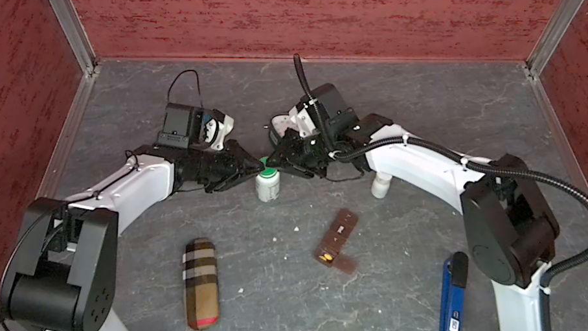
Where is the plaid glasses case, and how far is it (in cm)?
(201, 255), 87.9 cm
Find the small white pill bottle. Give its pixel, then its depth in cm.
(380, 184), 95.9 cm
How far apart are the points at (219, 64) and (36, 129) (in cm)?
45.5
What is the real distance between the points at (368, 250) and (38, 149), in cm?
75.3
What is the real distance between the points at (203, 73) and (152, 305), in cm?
58.2
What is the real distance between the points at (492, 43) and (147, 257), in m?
0.978
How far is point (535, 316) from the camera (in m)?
0.590
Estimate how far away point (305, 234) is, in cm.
93.9
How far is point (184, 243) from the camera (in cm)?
92.1
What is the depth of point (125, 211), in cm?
55.1
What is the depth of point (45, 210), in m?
0.487
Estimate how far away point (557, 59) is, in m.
1.190
